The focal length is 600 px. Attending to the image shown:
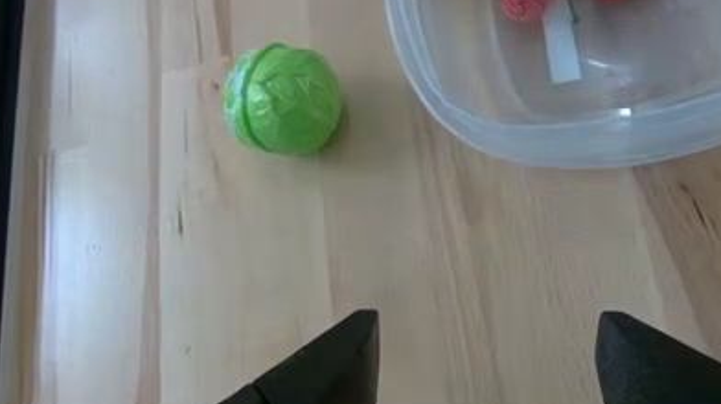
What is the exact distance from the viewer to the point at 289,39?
31.4 cm

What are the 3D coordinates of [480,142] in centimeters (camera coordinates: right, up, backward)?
(5.2, 2.5, -25.3)

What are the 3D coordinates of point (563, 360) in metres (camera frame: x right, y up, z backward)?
(0.076, -0.059, -0.211)

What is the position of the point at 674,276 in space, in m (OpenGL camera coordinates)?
(0.116, -0.027, -0.205)

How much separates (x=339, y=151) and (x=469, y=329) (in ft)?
0.34

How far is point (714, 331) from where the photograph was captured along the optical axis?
19.4cm

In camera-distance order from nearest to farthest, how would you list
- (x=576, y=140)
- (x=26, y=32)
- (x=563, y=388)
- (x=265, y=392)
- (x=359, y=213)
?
(x=265, y=392)
(x=563, y=388)
(x=576, y=140)
(x=359, y=213)
(x=26, y=32)

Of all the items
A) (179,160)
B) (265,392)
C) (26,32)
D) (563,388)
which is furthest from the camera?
(26,32)

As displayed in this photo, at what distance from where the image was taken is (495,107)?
257 millimetres

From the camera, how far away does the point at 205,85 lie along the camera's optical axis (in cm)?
32.5

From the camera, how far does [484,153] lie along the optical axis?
25.3 cm

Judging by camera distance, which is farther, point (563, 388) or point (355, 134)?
point (355, 134)

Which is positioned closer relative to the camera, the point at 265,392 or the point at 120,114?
the point at 265,392

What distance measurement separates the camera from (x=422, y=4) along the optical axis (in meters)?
0.29

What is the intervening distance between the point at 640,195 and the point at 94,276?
25.9 cm

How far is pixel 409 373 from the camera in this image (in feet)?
0.77

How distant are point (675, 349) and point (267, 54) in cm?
22.3

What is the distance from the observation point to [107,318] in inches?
11.83

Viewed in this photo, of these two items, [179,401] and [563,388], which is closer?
[563,388]

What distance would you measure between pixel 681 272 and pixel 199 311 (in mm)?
207

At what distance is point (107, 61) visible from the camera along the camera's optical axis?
14.14 inches

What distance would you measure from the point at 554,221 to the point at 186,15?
0.23m

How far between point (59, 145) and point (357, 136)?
17.7 centimetres
